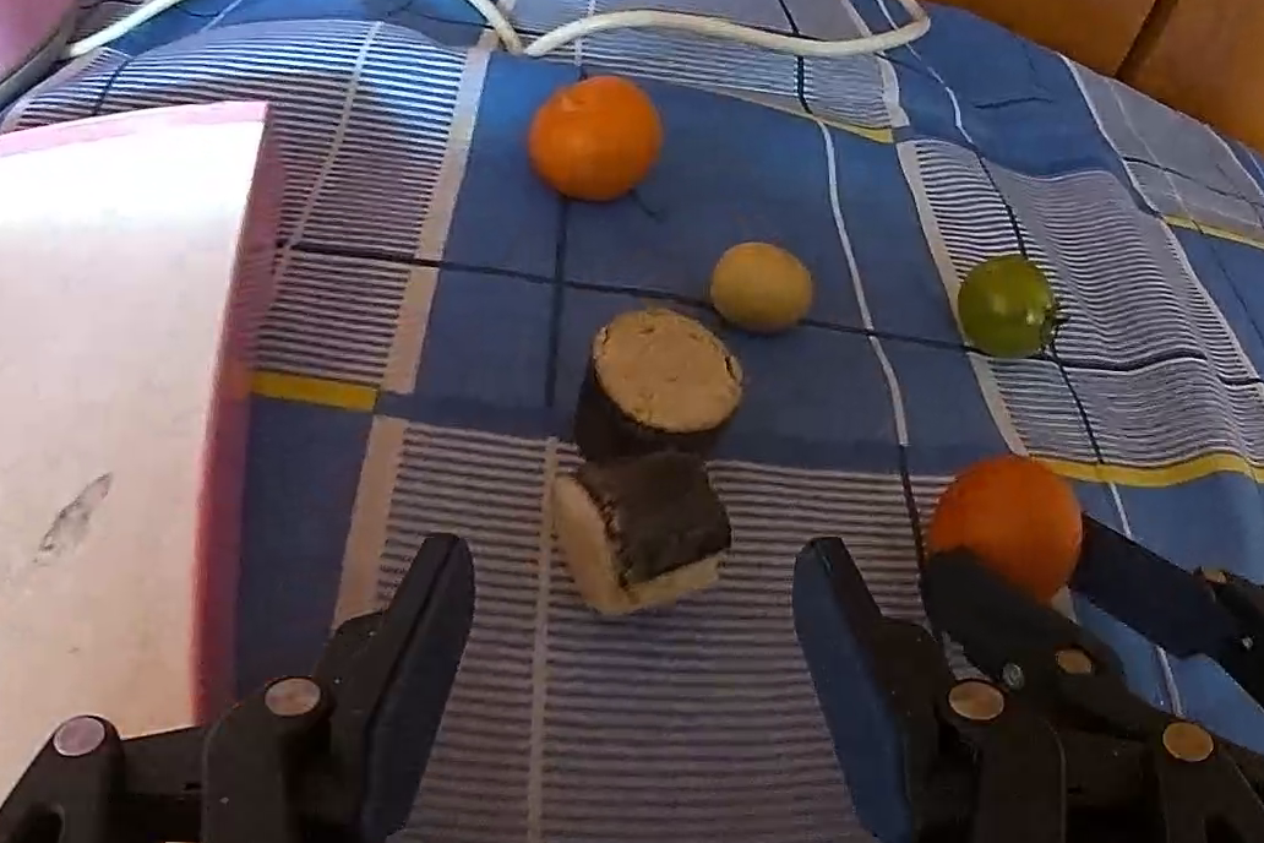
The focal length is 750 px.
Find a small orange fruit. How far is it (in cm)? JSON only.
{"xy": [599, 131], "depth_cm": 21.7}
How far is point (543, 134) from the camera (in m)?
0.220
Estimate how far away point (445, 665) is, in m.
0.097
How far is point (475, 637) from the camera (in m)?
0.141
